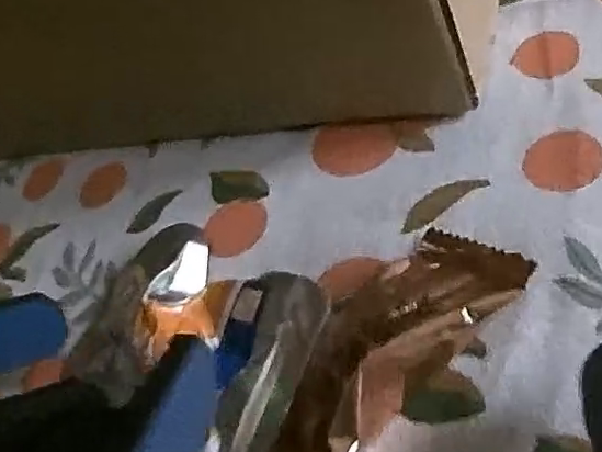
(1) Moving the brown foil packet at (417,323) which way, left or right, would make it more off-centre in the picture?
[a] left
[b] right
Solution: b
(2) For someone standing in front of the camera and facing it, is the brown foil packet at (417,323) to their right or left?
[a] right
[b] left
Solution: b
